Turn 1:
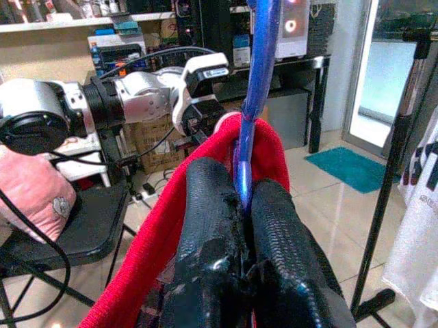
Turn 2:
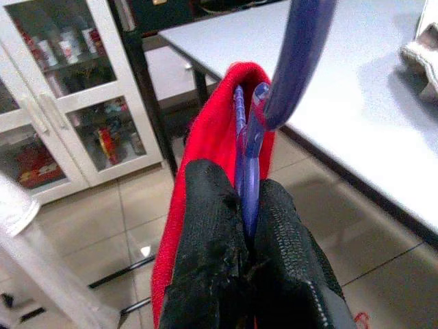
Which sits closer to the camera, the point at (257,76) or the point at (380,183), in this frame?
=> The point at (257,76).
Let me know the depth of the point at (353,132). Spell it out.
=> Twenty-three centimetres.
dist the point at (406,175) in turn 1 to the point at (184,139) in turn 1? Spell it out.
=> Sixty-two centimetres.
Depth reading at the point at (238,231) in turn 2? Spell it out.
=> Six centimetres.
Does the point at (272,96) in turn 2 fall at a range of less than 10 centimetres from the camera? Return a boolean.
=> True
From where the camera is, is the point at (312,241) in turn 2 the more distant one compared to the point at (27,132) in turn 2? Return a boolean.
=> False
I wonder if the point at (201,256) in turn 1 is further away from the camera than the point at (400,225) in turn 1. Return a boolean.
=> False
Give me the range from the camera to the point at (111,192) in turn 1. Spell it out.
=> One hundred two centimetres.
